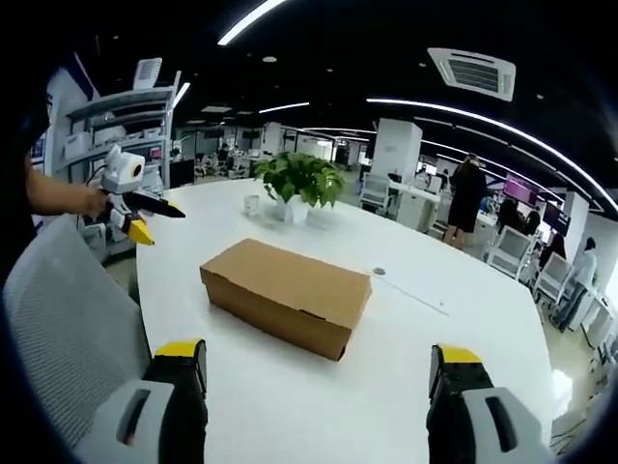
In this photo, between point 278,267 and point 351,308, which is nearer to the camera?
point 351,308

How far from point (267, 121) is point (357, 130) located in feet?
9.46

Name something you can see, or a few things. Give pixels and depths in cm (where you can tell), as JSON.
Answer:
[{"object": "grey mesh chair", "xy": [58, 329]}, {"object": "potted green plant", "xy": [294, 183], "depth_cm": 74.9}, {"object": "round white table", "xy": [386, 386], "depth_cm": 26.6}, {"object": "closed brown cardboard shoe box", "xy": [285, 293], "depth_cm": 31.8}, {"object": "small round disc", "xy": [379, 272], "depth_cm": 59.8}, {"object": "small cup", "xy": [250, 204], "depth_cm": 87.5}]

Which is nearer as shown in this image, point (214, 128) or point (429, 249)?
point (429, 249)

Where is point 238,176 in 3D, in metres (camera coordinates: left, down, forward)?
(2.181, -2.016, 5.142)

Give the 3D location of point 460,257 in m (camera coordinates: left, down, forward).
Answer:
(-0.681, 0.042, 0.804)

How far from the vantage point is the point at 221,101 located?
4046 mm

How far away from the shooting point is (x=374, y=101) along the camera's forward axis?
359.1 cm

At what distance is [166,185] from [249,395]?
7.114ft

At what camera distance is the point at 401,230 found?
1.01 metres

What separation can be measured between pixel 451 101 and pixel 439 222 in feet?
7.87

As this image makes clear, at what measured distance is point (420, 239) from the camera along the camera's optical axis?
944mm

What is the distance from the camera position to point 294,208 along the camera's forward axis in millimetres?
837

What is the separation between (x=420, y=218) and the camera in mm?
2936

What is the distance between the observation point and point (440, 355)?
81 millimetres

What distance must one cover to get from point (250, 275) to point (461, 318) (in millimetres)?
526

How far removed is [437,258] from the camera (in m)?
0.76
